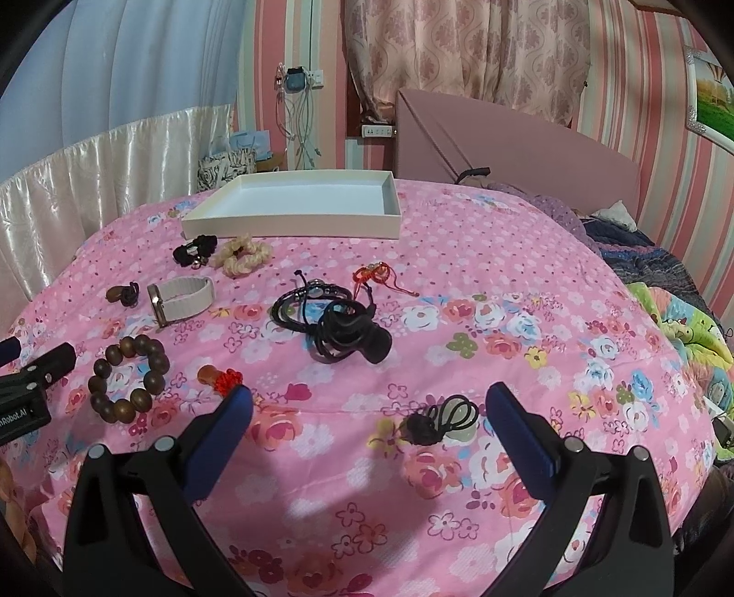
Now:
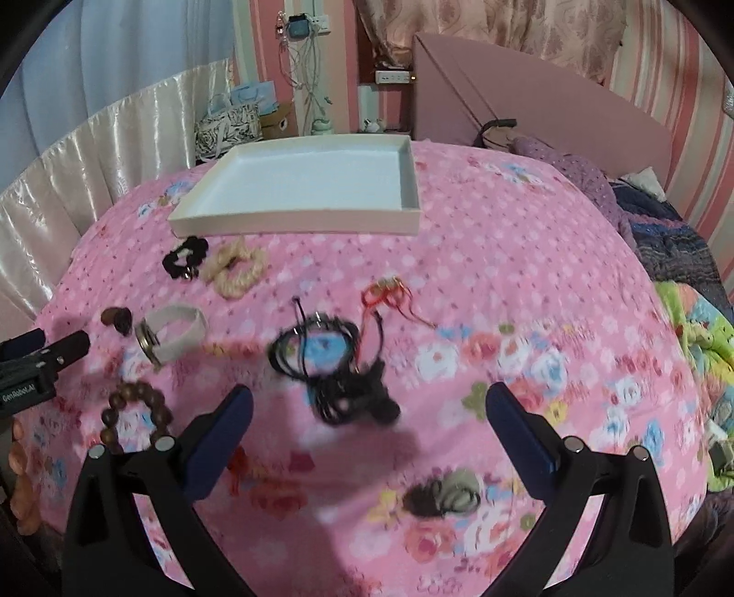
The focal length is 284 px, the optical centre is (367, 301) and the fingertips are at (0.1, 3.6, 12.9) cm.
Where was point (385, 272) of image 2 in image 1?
[372, 261]
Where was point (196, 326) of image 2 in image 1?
[204, 291]
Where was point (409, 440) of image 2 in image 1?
[402, 374]
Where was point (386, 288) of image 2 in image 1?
[374, 270]
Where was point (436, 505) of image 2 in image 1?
[434, 427]
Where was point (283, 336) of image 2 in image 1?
[285, 298]
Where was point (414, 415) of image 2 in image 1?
[404, 355]
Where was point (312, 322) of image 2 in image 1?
[311, 287]
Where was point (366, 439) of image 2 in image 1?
[361, 373]
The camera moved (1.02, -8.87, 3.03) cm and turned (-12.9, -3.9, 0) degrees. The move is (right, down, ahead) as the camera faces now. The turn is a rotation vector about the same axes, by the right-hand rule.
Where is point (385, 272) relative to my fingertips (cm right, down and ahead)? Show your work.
Match in image 1: (372, 261)
Lens distortion: small
Corrected for the turn = (372, 261) rotated by (12.9, 3.9, 0) degrees = (392, 192)
Shift in y = 192 - 272 = -80 px
Pixels from centre = 192 - 301 = -109 px
Depth = (focal length * move down - pixels from centre * move ahead) / shift = (284 * (-8.87) - (-109) * 3.03) / (-80) = (-2519.08 - (-330.27)) / (-80) = -2188.81 / (-80) = 27.4 cm
Right of the camera = (x - centre x) * depth / focal length = (385 - 367) * 27.4 / 284 = 1.7 cm
Down from the camera = (y - centre y) * depth / focal length = (272 - 301) * 27.4 / 284 = -2.8 cm
From the fingertips = (right, down, depth) - fingertips = (1.7, -2.8, 27.4) - (0.1, 3.6, 12.9) = (1.6, -6.4, 14.5) cm
Would closing now pinch that exact spot? no
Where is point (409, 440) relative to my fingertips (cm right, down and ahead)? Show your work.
Match in image 1: (402, 374)
Lens distortion: too large to triangulate
Estimated depth ≈ 17.8 cm
Right of the camera ≈ 2.9 cm
Down from the camera ≈ 9.6 cm
From the fingertips = (right, down, depth) - fingertips = (2.9, 9.6, 17.8) - (0.1, 3.6, 12.9) = (2.8, 6.0, 4.9) cm
Would closing now pinch that exact spot? no
